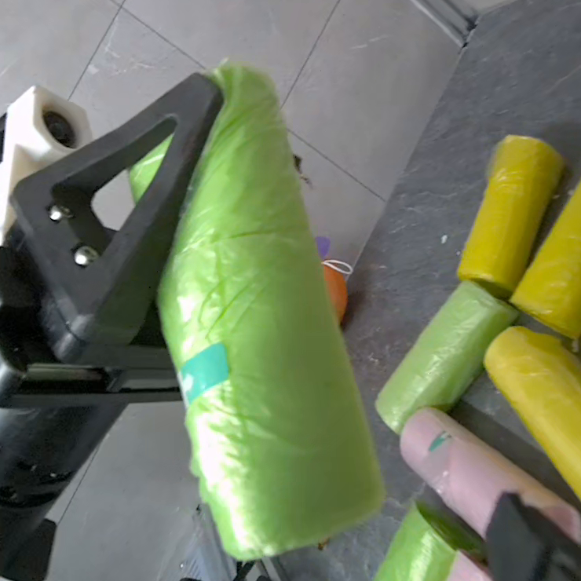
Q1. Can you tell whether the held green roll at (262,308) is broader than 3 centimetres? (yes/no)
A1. yes

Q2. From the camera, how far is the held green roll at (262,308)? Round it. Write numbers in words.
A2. fourteen centimetres

